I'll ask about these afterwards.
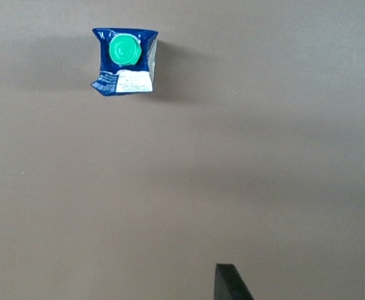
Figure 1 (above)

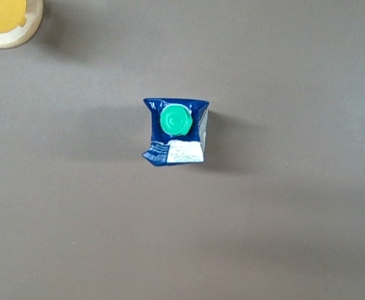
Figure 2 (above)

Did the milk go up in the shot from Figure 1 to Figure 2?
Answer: no
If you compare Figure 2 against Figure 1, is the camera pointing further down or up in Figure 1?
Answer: down
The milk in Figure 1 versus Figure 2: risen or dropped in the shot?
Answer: risen
